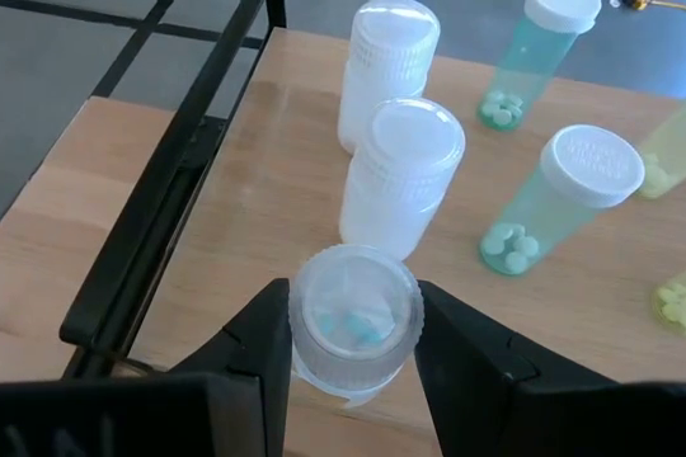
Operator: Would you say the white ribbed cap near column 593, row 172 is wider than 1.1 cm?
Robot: Yes.
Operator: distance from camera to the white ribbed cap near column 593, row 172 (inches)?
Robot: 4.6
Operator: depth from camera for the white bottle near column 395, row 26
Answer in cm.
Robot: 14.5
